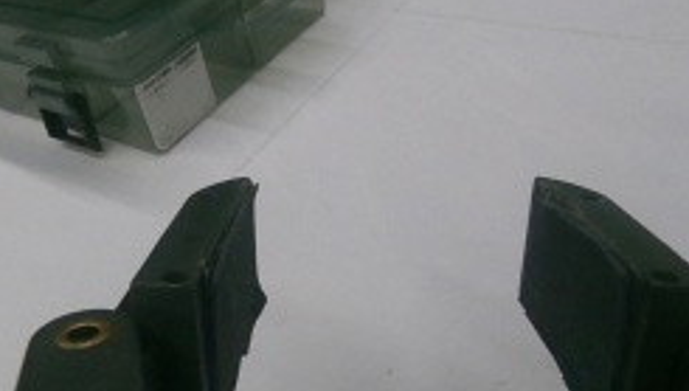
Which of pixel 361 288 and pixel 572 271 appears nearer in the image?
pixel 572 271

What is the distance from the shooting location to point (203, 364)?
73 millimetres

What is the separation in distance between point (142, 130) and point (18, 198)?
0.052 metres

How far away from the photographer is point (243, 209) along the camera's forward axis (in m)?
0.093

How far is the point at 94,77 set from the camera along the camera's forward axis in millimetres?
216

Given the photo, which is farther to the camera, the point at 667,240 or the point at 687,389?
the point at 667,240

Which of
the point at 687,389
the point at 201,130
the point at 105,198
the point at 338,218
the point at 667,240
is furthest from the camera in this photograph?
the point at 201,130

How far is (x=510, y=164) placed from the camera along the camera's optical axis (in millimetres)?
200

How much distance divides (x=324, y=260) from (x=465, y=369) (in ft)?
0.176

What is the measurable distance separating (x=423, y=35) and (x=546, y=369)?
7.01 inches

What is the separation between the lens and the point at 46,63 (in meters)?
0.217

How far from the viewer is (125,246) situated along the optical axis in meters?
0.197

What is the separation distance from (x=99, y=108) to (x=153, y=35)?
0.039m

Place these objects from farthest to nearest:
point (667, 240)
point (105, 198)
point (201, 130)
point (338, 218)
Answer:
point (201, 130)
point (105, 198)
point (338, 218)
point (667, 240)

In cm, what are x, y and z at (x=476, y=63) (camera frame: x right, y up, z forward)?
(5.4, 5.4, 25.2)

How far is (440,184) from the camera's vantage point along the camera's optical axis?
198mm

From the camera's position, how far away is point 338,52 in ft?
0.913

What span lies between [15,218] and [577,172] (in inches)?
7.59

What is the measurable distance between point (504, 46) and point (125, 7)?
0.160 metres

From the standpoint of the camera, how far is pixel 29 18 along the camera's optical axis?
227mm

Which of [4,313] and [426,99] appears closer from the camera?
[4,313]

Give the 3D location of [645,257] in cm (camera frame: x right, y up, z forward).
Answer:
(3.7, -0.8, 7.5)

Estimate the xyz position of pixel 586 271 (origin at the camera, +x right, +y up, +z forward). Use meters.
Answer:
(0.032, -0.010, 0.081)
